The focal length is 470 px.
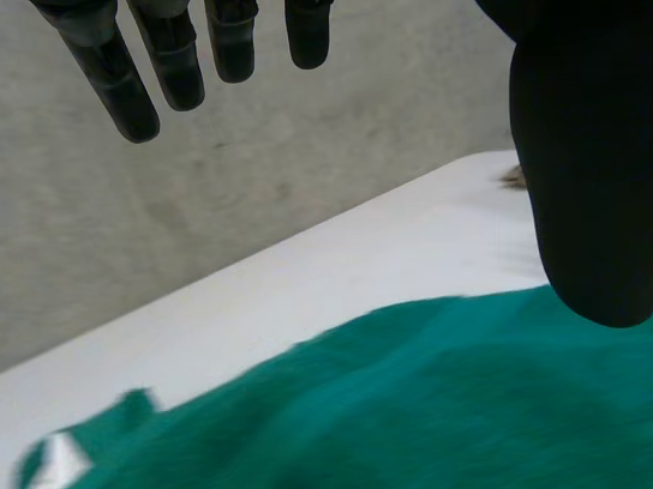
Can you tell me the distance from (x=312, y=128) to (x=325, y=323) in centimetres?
41.8

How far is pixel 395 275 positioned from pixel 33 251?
424 millimetres

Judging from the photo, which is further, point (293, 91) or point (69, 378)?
point (293, 91)

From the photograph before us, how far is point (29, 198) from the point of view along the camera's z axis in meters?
0.544

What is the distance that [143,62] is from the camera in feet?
1.953

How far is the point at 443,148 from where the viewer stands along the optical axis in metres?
0.924

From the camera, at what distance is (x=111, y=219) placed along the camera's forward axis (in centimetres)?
59.7

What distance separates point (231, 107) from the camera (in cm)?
67.0

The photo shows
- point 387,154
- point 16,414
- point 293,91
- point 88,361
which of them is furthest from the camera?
point 387,154

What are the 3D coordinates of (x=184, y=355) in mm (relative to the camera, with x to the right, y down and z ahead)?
(-134, 105, 443)

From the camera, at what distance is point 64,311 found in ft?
1.894

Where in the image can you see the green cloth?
[419,430]

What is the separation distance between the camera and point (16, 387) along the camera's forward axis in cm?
49.1

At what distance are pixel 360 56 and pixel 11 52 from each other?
50.0 centimetres

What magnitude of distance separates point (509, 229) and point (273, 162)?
1.200 feet

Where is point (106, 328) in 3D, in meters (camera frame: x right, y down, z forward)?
(-0.275, 0.106, 0.585)

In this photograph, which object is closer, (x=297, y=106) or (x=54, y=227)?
(x=54, y=227)

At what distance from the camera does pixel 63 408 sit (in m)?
0.413
